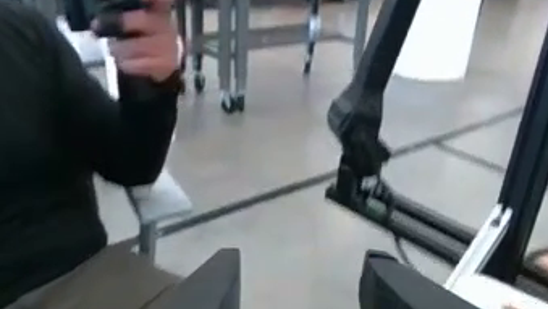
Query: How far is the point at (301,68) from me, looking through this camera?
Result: 4.68 m.
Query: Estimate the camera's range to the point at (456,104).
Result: 3.94 m.
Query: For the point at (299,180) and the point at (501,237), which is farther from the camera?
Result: The point at (299,180).
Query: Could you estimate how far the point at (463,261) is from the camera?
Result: 0.59 m.
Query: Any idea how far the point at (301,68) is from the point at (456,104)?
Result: 1.38 m.
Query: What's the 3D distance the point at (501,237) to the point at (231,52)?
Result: 3.00 m.
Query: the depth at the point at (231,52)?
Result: 3.45 m.
